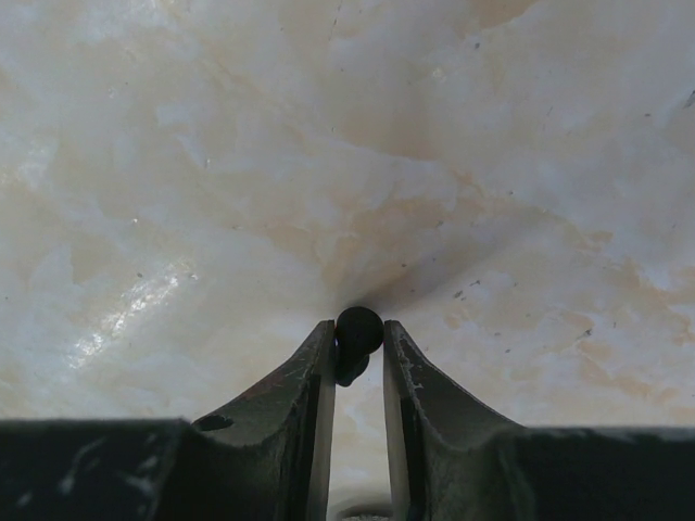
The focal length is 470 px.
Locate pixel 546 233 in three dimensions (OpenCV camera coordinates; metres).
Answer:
(0.060, -0.008, 0.138)

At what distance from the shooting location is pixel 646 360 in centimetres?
17.2

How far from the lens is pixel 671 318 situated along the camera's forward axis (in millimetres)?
159

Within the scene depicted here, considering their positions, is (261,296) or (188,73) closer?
(188,73)

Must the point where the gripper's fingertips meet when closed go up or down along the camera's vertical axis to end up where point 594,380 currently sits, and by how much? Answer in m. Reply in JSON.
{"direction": "down", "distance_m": 0.026}

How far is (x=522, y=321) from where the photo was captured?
160mm

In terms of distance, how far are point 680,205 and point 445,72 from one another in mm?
82

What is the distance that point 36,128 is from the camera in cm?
12.1

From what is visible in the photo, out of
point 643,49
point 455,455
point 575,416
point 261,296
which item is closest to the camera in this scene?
point 455,455

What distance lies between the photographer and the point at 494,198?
5.16 inches

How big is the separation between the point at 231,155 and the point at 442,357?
102mm

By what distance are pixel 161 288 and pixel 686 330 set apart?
0.18 meters

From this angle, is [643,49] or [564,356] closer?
[643,49]

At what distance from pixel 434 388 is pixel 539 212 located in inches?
2.80

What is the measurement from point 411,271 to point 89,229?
96mm

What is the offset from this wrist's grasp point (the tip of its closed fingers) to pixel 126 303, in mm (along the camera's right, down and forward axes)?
(-76, -8, 7)

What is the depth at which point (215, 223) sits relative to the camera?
137 millimetres

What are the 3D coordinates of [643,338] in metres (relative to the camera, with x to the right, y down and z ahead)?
(0.108, 0.028, 0.164)

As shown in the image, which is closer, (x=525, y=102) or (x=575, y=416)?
(x=525, y=102)

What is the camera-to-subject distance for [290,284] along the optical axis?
151mm

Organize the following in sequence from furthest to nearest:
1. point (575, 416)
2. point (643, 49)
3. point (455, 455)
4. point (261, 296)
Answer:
point (575, 416)
point (261, 296)
point (643, 49)
point (455, 455)

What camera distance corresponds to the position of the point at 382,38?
0.351ft

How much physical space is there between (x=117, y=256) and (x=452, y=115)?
0.346 ft

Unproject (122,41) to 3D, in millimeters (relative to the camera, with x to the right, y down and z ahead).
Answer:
(-51, -50, 109)

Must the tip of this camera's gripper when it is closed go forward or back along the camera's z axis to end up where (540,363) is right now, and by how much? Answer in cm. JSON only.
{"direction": "forward", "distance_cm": 2.3}

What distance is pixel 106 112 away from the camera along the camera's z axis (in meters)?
0.12

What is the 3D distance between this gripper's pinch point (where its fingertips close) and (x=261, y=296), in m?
0.03
